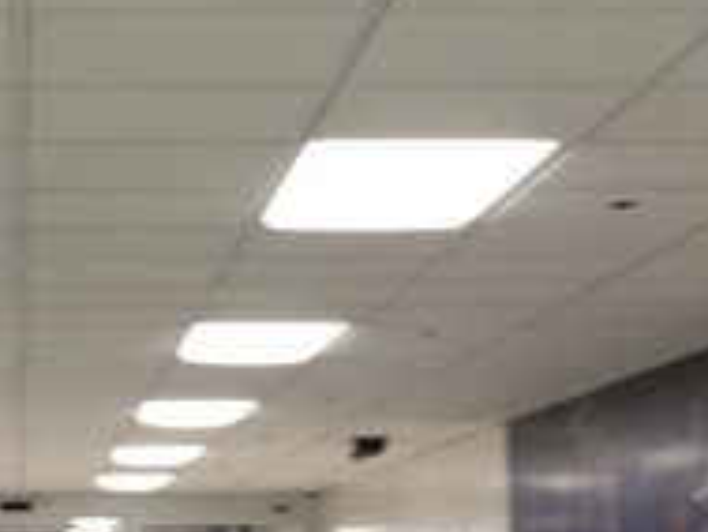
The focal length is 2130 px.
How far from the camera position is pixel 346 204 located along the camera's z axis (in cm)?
559

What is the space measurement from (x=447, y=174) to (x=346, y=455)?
9586mm

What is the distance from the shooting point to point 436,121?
4679mm

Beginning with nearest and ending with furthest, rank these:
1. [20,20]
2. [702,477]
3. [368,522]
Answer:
[20,20], [702,477], [368,522]

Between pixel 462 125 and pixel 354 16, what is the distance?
925 mm

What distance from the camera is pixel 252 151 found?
4897mm

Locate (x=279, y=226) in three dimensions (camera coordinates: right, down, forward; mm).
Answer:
(-207, -107, 5861)

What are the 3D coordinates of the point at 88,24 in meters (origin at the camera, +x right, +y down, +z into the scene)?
(-0.47, -0.43, 3.77)

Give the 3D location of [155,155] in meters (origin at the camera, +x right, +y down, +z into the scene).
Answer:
(-0.45, -0.25, 4.87)

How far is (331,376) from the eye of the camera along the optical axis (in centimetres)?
960

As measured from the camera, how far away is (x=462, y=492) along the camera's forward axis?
44.2 feet

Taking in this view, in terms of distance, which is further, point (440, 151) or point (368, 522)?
point (368, 522)

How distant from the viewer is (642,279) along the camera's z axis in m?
7.03

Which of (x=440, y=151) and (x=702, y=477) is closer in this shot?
(x=440, y=151)

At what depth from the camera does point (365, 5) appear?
3771 mm

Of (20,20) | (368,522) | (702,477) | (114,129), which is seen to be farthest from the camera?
(368,522)

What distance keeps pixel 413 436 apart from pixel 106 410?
2.65 meters

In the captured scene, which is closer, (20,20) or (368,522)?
(20,20)

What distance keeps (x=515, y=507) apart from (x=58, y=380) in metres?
3.44

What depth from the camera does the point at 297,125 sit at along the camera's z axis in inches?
184

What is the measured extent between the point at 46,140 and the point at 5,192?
0.59 metres

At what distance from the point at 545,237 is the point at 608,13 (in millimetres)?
2344

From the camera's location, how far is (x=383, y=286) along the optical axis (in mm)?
7050
